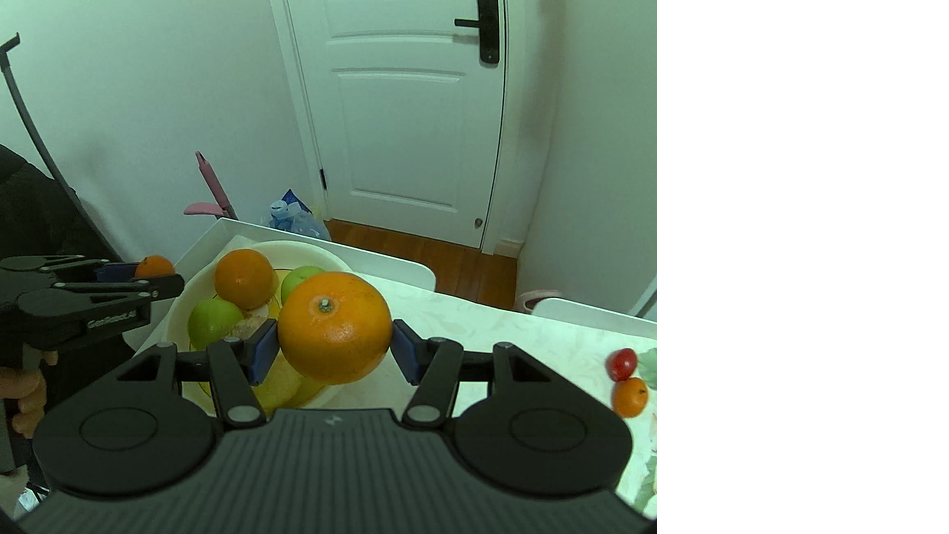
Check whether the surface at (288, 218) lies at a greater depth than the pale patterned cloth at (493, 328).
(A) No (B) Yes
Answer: (B) Yes
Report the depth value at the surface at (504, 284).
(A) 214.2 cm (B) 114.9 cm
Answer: (B) 114.9 cm
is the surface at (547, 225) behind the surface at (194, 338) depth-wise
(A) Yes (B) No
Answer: (A) Yes
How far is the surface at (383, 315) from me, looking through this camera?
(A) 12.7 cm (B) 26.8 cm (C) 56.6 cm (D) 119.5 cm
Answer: (A) 12.7 cm
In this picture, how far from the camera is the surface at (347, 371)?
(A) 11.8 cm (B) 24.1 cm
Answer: (A) 11.8 cm
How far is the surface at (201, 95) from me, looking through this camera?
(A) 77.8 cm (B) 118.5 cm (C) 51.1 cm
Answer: (A) 77.8 cm
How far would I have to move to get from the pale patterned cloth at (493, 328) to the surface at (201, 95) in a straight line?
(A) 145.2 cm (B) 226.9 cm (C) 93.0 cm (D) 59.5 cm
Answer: (C) 93.0 cm
